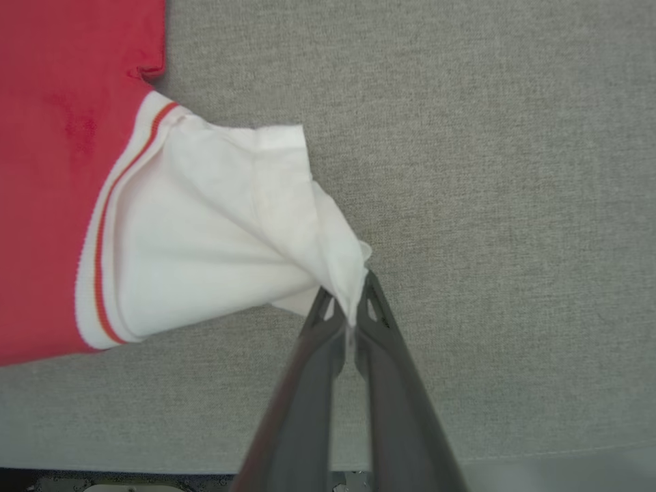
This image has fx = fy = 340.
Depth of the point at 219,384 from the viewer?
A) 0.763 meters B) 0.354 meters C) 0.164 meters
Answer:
C)
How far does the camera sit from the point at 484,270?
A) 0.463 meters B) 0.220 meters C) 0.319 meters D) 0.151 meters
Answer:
D)
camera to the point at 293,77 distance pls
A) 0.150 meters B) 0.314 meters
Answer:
A)
